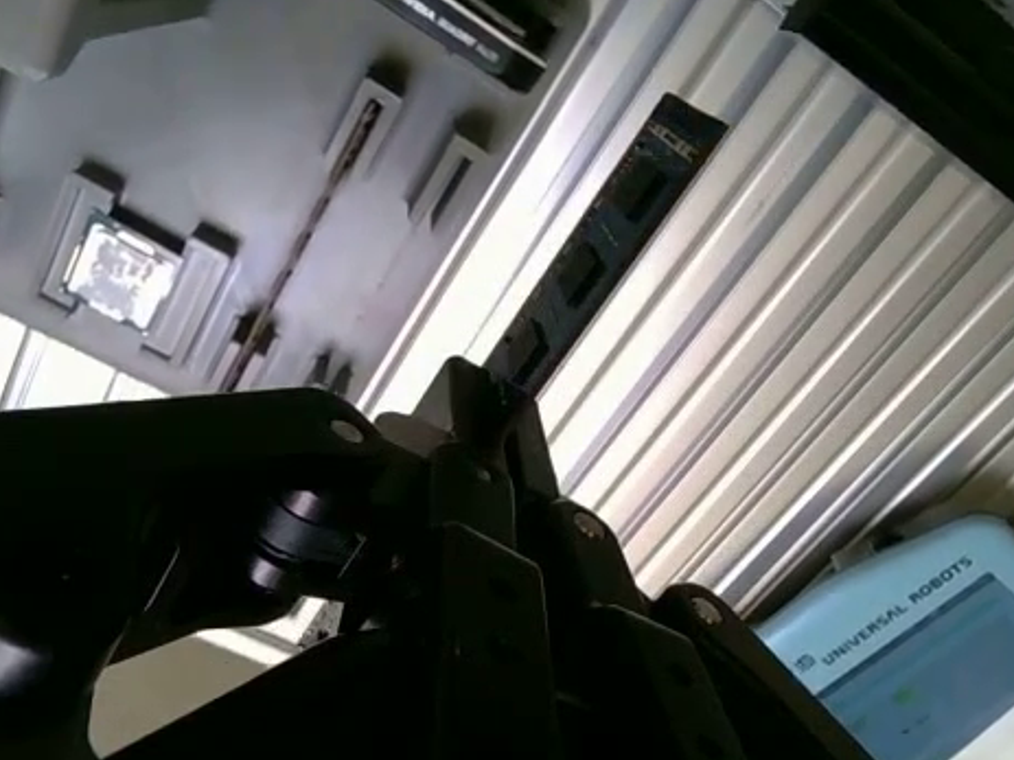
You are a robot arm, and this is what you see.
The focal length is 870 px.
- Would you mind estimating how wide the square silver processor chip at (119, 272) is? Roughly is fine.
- 4 cm
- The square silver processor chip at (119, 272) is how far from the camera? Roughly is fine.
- 33 cm
